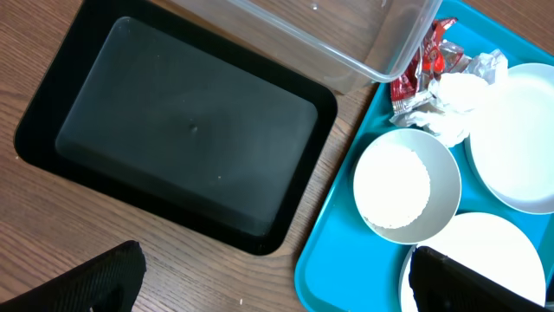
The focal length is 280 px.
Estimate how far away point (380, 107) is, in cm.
33.4
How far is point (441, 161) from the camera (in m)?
0.31
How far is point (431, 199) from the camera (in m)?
0.32
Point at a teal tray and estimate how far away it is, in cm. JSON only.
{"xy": [347, 274], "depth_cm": 32.8}
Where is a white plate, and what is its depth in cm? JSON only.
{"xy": [511, 142], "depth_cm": 35.8}
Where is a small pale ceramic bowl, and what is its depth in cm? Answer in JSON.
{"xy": [435, 156], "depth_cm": 31.3}
